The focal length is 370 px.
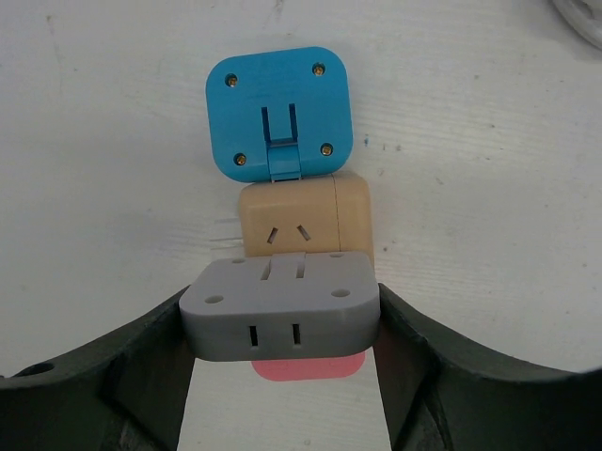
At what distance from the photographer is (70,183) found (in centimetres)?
21.4

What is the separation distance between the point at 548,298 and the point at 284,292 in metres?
0.186

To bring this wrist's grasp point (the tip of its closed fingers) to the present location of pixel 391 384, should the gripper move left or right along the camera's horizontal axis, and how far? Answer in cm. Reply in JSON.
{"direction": "right", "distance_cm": 3.4}

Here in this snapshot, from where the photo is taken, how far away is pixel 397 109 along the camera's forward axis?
0.200m

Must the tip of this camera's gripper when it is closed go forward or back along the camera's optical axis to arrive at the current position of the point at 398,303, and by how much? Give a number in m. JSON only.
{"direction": "back", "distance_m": 0.031}

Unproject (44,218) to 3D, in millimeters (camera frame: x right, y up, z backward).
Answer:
(-159, 6, -219)

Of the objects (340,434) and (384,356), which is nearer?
(384,356)

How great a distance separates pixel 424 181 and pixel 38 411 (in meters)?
0.195

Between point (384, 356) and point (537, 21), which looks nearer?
point (384, 356)

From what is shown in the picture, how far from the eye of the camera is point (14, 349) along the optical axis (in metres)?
0.239

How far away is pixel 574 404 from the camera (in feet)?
0.136

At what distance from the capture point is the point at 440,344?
8.5cm

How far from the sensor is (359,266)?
0.136 meters

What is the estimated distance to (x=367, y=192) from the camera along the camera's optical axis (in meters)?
0.160

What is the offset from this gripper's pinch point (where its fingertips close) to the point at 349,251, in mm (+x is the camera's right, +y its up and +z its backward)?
(27, 15, -11)

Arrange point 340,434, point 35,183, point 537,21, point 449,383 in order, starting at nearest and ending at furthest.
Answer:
1. point 449,383
2. point 537,21
3. point 35,183
4. point 340,434

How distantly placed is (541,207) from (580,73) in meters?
0.073

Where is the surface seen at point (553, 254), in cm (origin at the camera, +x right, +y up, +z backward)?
(14.5, -1.5, -21.4)

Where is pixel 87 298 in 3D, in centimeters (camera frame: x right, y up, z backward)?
(-13.9, -4.4, -23.0)

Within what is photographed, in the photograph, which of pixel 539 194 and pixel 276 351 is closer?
pixel 276 351

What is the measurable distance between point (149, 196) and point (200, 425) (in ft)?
0.516

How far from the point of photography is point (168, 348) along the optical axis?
0.106m

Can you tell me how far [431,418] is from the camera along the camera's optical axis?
7.7cm

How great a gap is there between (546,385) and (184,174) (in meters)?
0.201

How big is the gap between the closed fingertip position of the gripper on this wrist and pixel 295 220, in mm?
29

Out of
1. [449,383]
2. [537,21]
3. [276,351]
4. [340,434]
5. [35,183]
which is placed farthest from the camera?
[340,434]

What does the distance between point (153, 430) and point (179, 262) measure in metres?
0.137
